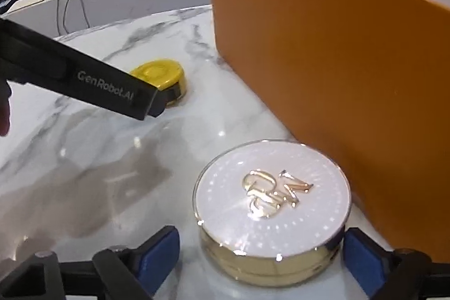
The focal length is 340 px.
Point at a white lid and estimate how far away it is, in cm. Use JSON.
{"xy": [228, 214], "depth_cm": 12.8}
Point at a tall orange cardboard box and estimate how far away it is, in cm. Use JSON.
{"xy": [448, 82], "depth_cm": 9.8}
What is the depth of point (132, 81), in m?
0.161
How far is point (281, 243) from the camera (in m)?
0.118
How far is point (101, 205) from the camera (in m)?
0.172
